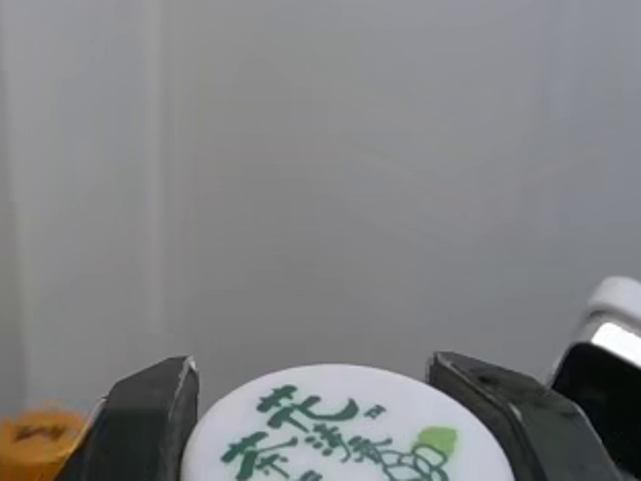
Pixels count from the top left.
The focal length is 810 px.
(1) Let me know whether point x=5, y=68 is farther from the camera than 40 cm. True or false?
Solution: True
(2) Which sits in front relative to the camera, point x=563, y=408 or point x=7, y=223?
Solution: Point x=563, y=408
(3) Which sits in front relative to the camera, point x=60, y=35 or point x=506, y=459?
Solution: Point x=506, y=459
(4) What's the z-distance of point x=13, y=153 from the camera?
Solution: 85.6 cm
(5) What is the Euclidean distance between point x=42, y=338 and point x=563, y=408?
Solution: 94.6 cm
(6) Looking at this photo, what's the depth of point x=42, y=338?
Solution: 95.0 cm
